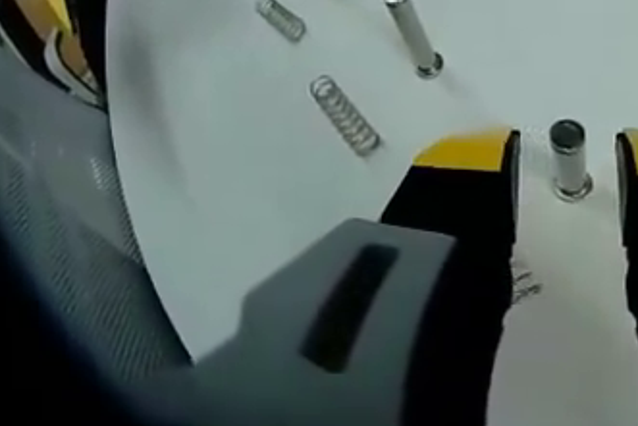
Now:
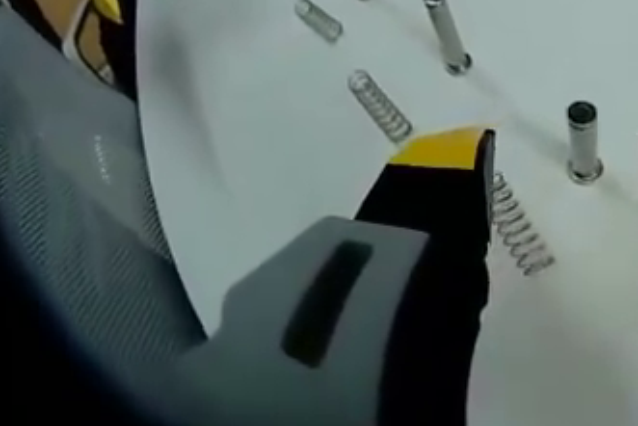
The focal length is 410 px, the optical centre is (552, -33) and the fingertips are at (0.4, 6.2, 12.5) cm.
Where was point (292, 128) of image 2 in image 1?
[255, 140]
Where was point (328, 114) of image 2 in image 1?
[292, 124]
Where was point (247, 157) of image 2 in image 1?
[213, 172]
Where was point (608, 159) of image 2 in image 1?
[593, 170]
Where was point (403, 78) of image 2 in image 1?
[370, 82]
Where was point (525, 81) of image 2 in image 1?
[500, 83]
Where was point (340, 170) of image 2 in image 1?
[306, 187]
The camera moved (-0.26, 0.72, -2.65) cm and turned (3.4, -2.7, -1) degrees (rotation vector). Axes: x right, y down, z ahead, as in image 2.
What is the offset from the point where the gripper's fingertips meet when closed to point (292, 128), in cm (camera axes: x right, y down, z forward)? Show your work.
Same point in image 1: (255, 140)
Lens distortion: too large to triangulate
Depth ≈ 20.5 cm
Right of the camera ≈ -16.4 cm
Down from the camera ≈ 10.1 cm
From the fingertips = (right, down, depth) - fingertips = (-16.4, 10.1, 20.5) - (0.4, 6.2, 12.5) = (-16.8, 3.9, 8.0) cm
Would closing now pinch that exact spot? no
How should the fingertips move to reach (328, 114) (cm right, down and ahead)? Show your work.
Same point in image 1: (292, 124)
Lens distortion: too large to triangulate
Depth ≈ 21.6 cm
Right of the camera ≈ -14.0 cm
Down from the camera ≈ 9.2 cm
From the fingertips = (right, down, depth) - fingertips = (-14.0, 9.2, 21.6) - (0.4, 6.2, 12.5) = (-14.4, 3.0, 9.1) cm
Would closing now pinch that exact spot? no
